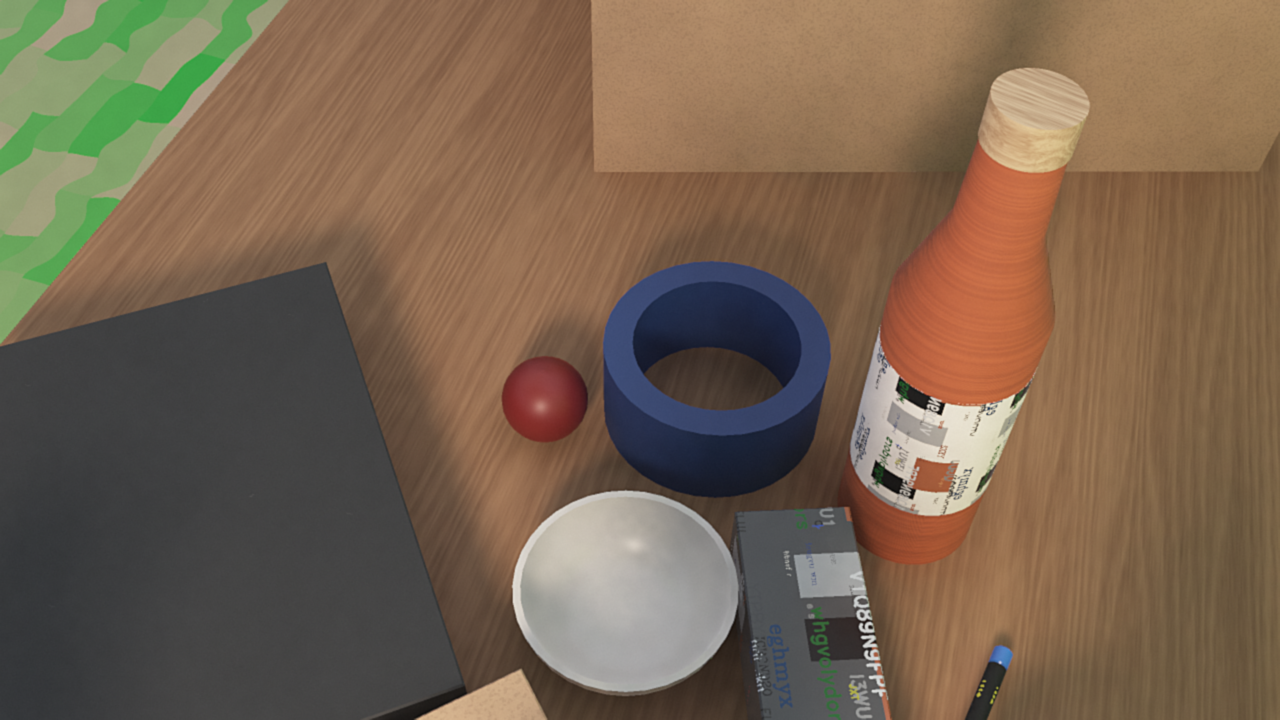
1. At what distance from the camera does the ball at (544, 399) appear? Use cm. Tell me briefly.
It's about 54.9cm away.
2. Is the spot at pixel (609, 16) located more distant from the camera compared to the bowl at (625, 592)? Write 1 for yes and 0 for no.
1
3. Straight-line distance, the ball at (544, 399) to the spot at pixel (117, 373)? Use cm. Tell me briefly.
Best guess: 18.7cm.
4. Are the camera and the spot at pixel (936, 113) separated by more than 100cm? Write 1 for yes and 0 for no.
0
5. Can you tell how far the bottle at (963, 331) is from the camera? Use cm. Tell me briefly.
About 42.7cm from the camera.
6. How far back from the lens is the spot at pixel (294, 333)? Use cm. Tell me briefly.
The spot at pixel (294, 333) sits about 55.8cm away.
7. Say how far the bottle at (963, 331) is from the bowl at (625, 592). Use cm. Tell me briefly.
The distance is about 18.7cm.
